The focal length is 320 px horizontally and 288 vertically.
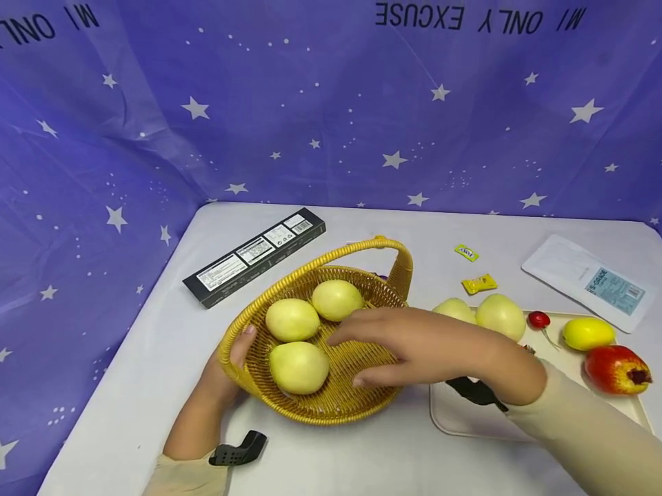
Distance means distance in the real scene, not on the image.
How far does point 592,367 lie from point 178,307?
66.6 cm

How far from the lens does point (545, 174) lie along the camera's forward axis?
592 mm

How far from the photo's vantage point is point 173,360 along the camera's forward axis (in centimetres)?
53.0

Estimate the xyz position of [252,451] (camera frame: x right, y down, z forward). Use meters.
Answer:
(-0.099, 0.291, 0.428)

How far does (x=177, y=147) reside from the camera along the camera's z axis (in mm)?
618

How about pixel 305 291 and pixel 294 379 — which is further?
pixel 305 291

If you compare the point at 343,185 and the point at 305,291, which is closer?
the point at 305,291

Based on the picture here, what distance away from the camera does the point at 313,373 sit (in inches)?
17.26

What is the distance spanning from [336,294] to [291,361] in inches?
5.19

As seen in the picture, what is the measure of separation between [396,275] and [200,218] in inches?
19.50

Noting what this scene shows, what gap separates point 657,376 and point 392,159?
60.7 centimetres

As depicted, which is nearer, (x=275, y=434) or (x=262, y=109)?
(x=275, y=434)

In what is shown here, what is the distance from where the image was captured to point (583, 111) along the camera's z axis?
48.5cm

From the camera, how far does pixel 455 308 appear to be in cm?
49.5

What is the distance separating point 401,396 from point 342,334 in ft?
0.694

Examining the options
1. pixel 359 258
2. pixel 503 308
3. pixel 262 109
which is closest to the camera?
pixel 503 308

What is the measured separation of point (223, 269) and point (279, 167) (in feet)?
0.810

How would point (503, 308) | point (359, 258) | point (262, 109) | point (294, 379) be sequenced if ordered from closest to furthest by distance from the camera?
point (294, 379), point (503, 308), point (262, 109), point (359, 258)

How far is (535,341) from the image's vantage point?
50.9cm

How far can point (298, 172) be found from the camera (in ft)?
2.179

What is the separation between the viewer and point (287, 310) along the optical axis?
1.637ft

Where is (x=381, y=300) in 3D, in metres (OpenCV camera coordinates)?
(0.086, 0.099, 0.541)

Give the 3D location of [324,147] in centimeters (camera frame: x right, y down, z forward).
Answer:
(-1.1, -21.0, 61.0)
